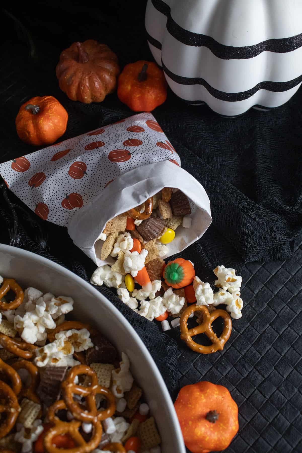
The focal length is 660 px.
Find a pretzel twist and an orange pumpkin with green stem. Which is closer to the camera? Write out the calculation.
Pretzel twist: pixel (87, 395), depth ≈ 50.1 cm
Orange pumpkin with green stem: pixel (41, 121), depth ≈ 64.3 cm
Comparison: 50.1 < 64.3
Answer: pretzel twist
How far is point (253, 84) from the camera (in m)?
0.605
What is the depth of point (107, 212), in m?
0.561
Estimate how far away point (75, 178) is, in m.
0.596
